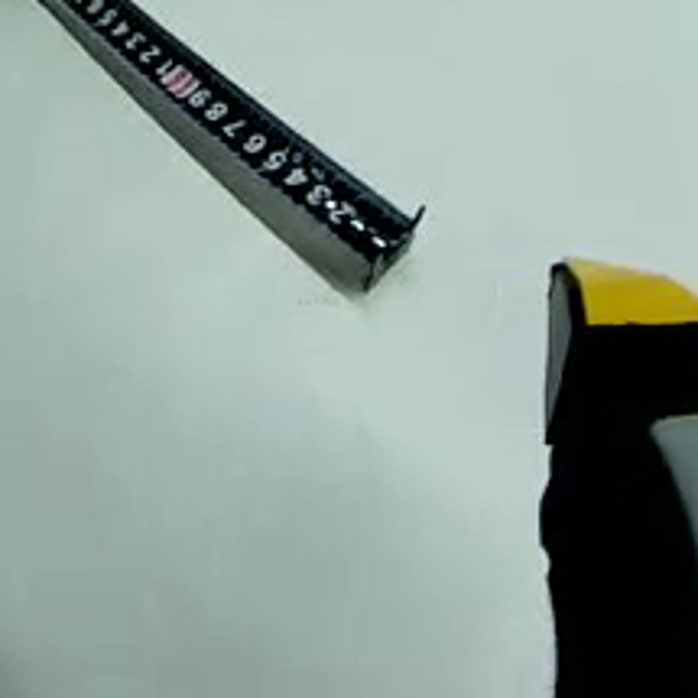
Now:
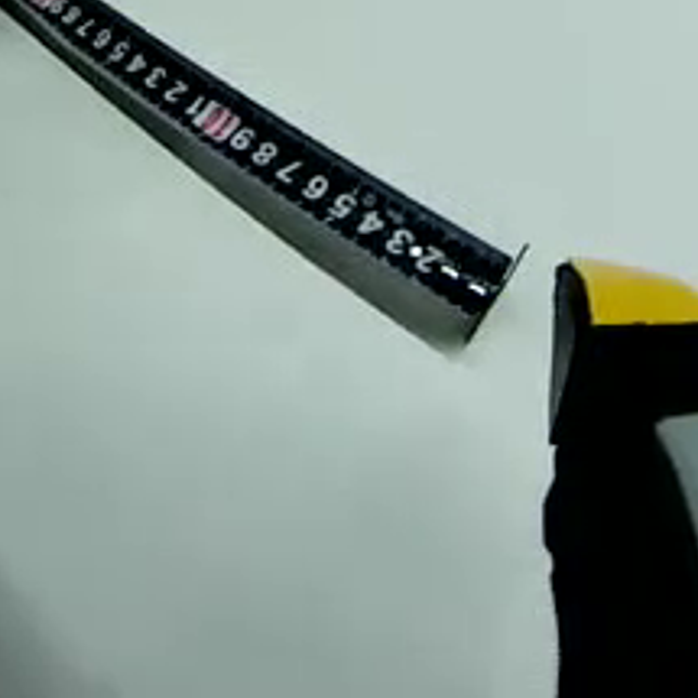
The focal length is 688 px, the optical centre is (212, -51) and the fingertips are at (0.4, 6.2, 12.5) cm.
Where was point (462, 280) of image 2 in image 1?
[367, 234]
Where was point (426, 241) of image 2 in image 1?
[341, 197]
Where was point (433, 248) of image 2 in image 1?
[345, 203]
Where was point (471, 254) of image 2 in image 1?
[377, 212]
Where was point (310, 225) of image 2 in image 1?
[246, 175]
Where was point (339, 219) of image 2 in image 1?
[270, 170]
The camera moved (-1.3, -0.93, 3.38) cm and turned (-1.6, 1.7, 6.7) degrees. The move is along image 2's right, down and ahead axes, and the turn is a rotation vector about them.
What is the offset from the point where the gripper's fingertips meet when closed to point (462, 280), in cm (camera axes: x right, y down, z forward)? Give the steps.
In image 1: (367, 234)
Lens distortion: too large to triangulate
Depth by eye ≈ 15.6 cm
Right of the camera ≈ 6.5 cm
Down from the camera ≈ 8.6 cm
From the fingertips = (right, down, depth) − fingertips = (6.5, 8.6, 15.6) − (0.4, 6.2, 12.5) = (6.1, 2.4, 3.1) cm
Between the fingers? no
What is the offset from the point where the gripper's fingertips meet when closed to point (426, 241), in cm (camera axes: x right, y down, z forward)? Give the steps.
In image 1: (341, 197)
Lens distortion: too large to triangulate
Depth by eye ≈ 16.7 cm
Right of the camera ≈ 5.8 cm
Down from the camera ≈ 7.9 cm
From the fingertips = (right, down, depth) − fingertips = (5.8, 7.9, 16.7) − (0.4, 6.2, 12.5) = (5.4, 1.7, 4.2) cm
Between the fingers? no
